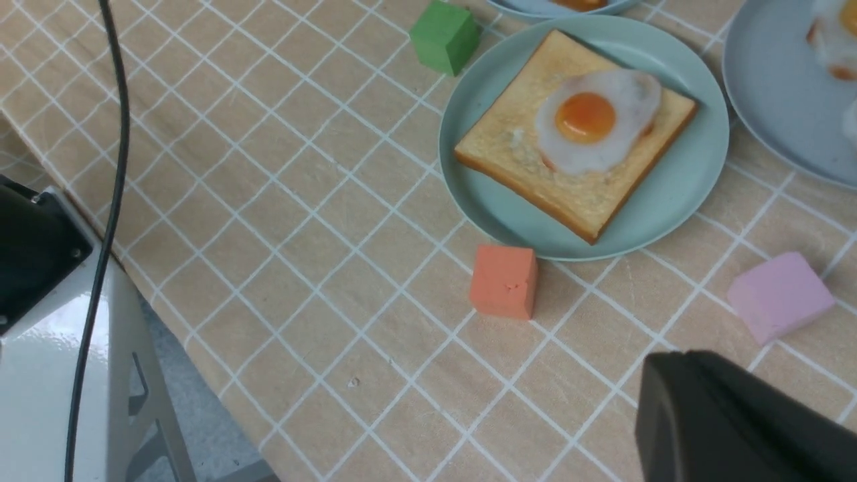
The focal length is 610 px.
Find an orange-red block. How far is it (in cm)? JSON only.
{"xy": [507, 266], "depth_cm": 36.4}
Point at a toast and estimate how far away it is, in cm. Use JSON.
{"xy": [581, 199], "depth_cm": 38.8}
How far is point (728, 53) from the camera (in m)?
0.404
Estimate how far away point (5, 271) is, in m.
0.435
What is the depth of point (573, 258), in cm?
36.9
